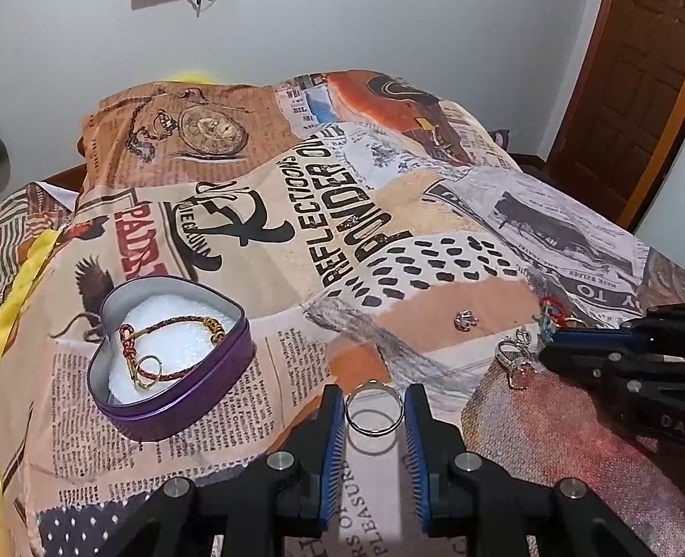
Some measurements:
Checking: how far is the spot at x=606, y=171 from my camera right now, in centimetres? Estimated at 147.1 centimetres.
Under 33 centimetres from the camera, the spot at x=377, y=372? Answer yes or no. yes
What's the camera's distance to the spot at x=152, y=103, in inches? The camera is 18.5 inches from the spot at x=152, y=103.
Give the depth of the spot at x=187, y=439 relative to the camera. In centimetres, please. I'd estimate 15.8 centimetres.
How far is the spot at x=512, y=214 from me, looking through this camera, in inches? Estimated at 12.7 inches.
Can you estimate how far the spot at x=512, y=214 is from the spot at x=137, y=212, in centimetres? ~37.4 centimetres
